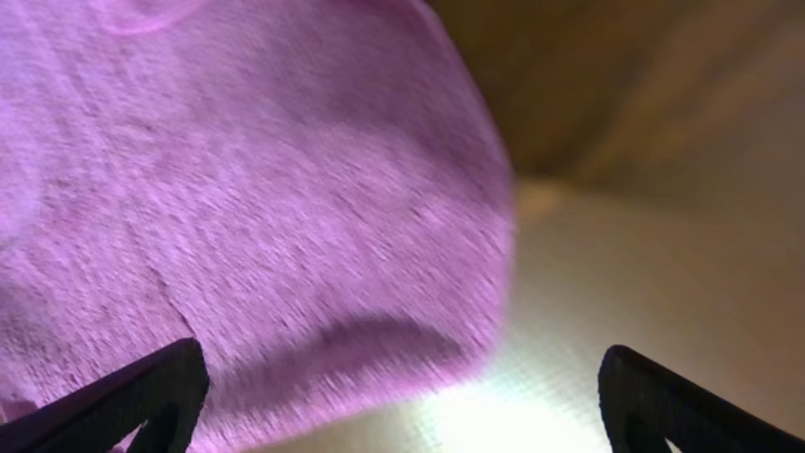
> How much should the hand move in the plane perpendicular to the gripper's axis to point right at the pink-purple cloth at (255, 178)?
Adjust 6.4 centimeters left and 1.5 centimeters up.
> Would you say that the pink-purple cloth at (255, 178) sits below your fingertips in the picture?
No.
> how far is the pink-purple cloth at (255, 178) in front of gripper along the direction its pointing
10.1 centimeters forward.
